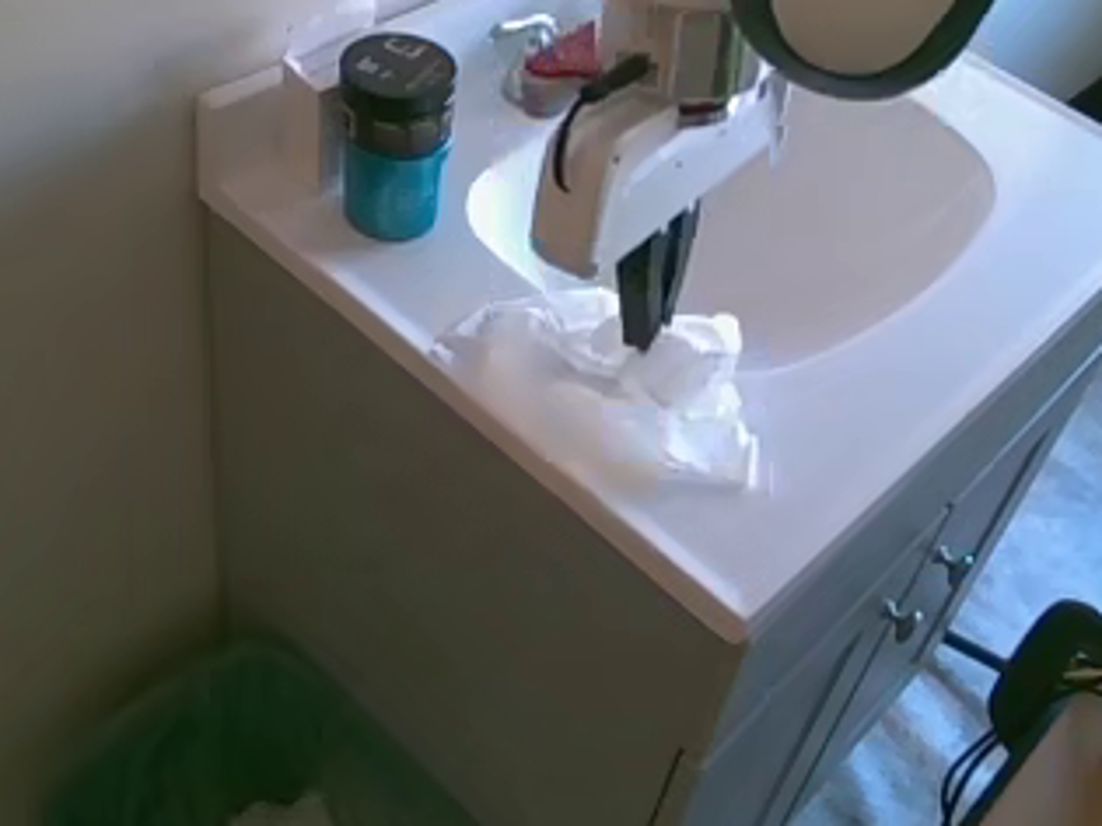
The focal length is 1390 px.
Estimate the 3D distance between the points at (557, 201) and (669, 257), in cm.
12.0
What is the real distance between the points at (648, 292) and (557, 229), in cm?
11.3
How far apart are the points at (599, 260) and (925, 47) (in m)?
0.200
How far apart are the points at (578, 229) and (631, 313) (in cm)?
13.5
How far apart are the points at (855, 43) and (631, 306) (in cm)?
27.4
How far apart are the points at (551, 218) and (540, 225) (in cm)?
0.8
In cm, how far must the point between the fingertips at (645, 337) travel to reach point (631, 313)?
2.5
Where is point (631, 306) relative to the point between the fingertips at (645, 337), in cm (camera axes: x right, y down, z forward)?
-0.9, -1.8, -2.2
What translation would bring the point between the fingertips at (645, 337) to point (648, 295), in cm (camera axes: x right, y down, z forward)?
-0.1, -2.4, -3.7
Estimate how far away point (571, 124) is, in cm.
62.9
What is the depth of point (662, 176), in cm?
69.2
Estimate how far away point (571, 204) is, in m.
0.651
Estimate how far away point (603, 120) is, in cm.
64.8
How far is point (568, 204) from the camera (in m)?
0.652
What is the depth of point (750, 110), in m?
0.750
